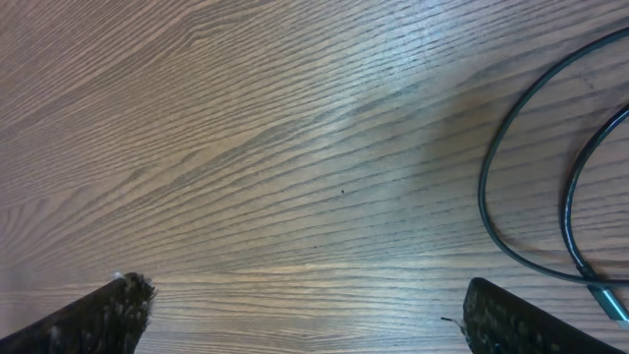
Operator: From this vantage point, how far off is pixel 367,141, in inches?
Robot: It's about 8.8 inches away.
Operator: At what distance from the camera does pixel 565,271 appear, in inches?
Robot: About 8.0 inches from the camera.
Operator: Determine whether pixel 428,147 is positioned at a distance of less than 16 inches from the camera.
Robot: Yes.
